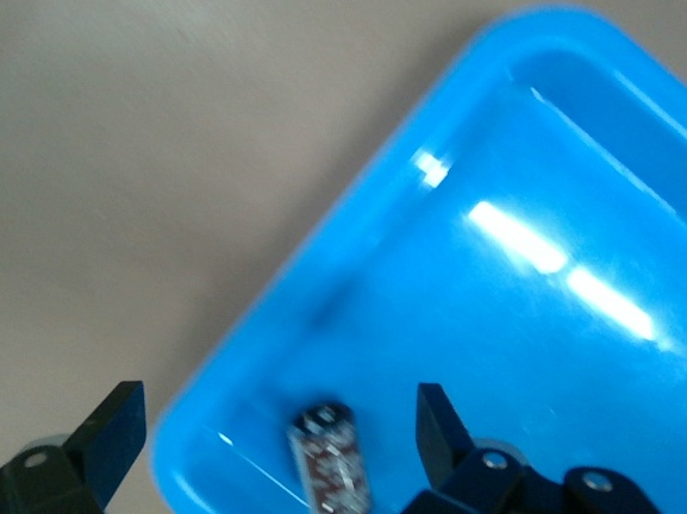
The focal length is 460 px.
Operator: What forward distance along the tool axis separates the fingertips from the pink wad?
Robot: pink wad not found
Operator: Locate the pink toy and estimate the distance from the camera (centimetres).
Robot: no pink toy in view
